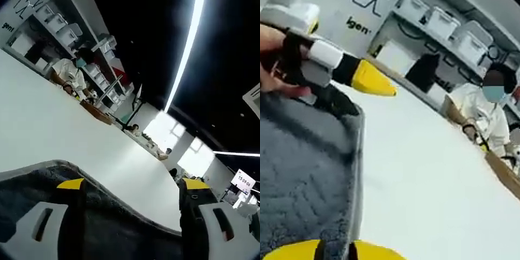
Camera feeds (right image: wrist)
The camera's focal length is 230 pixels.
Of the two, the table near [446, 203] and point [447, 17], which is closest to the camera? table near [446, 203]
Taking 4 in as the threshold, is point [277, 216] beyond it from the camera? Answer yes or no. yes
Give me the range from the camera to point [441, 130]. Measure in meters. 0.821
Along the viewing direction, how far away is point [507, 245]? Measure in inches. 14.5
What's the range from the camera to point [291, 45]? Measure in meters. 0.197
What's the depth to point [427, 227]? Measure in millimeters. 243
